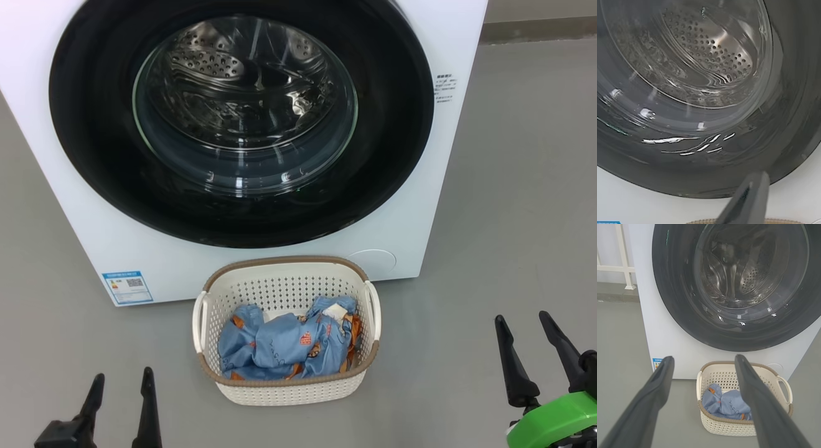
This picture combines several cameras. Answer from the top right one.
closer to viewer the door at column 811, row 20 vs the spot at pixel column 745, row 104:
the door at column 811, row 20
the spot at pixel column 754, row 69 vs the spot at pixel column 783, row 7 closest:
the spot at pixel column 783, row 7
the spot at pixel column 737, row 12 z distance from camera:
17.5 inches
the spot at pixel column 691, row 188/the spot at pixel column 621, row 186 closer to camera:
the spot at pixel column 691, row 188
